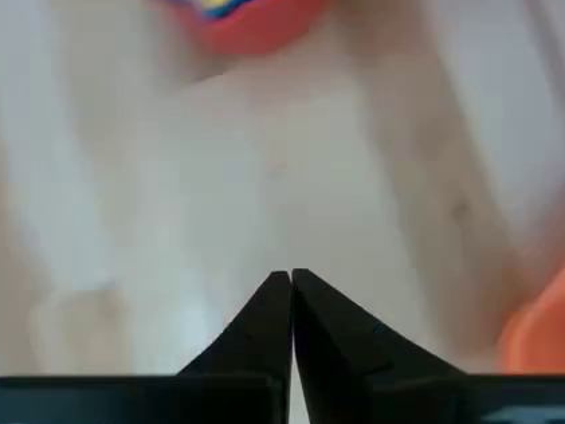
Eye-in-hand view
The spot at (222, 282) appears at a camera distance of 202 millimeters.
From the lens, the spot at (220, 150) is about 207 millimeters away.
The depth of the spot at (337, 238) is 198 millimeters.
